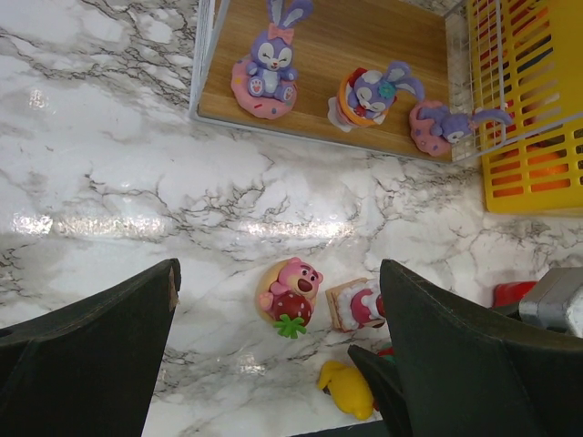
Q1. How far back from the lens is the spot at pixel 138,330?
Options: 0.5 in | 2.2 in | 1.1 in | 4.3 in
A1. 4.3 in

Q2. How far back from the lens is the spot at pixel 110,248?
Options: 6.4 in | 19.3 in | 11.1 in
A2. 11.1 in

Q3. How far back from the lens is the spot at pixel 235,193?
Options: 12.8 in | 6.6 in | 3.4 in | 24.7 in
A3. 12.8 in

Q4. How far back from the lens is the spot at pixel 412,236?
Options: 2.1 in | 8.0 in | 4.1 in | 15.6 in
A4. 15.6 in

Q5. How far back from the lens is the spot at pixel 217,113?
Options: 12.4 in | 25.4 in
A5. 12.4 in

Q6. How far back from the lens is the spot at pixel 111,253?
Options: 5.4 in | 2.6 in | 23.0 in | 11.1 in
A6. 11.1 in

